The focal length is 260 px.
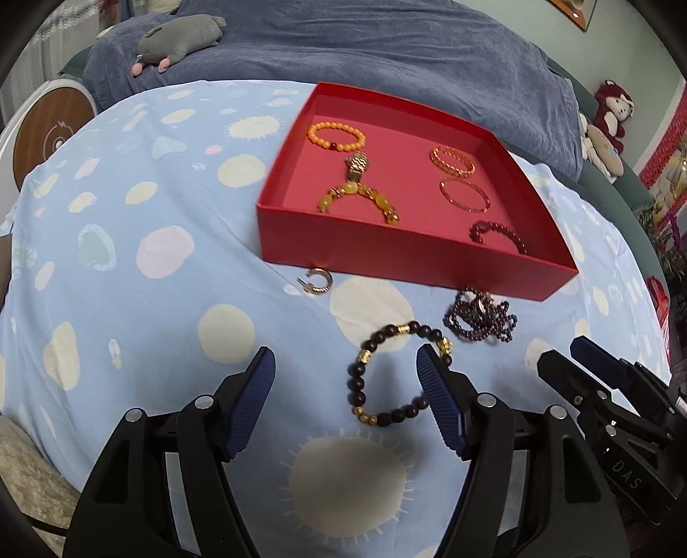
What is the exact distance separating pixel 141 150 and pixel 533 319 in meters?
0.428

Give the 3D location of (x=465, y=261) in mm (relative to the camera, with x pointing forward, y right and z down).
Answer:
(151, 75, -11)

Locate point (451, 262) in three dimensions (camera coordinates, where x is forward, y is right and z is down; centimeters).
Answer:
(15.2, 6.5, -1.0)

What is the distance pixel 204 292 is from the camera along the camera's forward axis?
0.142 metres

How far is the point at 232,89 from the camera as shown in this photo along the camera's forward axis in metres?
0.324

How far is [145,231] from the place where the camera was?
0.156 metres

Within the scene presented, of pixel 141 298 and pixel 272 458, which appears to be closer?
pixel 272 458

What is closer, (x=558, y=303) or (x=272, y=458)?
(x=272, y=458)

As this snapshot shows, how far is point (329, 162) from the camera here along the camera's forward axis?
232 millimetres

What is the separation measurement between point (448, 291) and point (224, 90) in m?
0.446

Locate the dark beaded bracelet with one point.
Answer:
(397, 374)

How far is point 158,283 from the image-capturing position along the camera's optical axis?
0.138m

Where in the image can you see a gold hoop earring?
[318,281]

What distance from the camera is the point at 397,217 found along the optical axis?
0.201m

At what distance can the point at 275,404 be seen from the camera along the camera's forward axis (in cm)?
11.9

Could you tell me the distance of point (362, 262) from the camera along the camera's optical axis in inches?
6.23

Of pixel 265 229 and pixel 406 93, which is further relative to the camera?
pixel 406 93

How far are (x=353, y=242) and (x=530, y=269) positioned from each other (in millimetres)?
126

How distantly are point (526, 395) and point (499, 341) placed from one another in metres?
0.048
